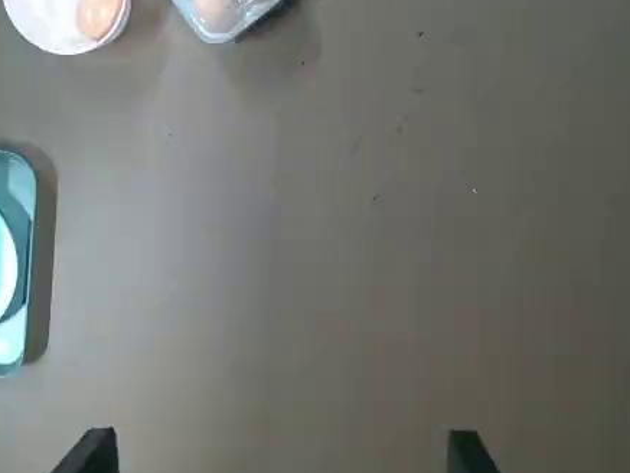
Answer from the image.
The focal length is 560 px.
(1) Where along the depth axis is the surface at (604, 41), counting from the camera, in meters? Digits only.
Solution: 0.558
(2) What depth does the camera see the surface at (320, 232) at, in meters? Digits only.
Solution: 0.596
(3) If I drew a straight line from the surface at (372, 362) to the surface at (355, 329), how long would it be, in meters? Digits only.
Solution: 0.043
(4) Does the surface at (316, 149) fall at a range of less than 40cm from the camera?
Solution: no
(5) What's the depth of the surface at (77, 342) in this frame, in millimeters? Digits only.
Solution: 621
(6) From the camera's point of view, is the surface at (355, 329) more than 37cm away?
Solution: yes
